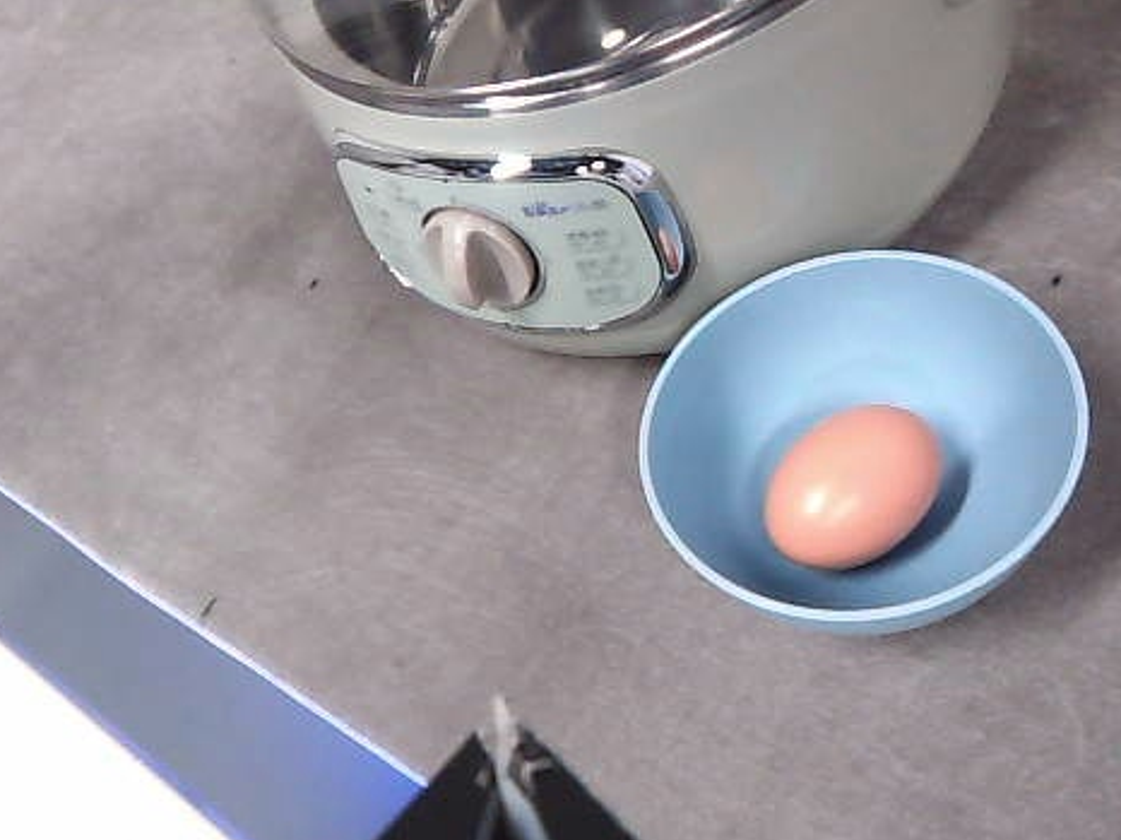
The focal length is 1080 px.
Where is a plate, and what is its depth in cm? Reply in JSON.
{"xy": [701, 453], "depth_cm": 35.2}
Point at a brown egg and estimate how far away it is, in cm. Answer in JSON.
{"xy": [850, 489], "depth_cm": 32.1}
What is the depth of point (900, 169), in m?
0.342
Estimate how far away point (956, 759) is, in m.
0.315
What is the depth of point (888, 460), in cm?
32.1
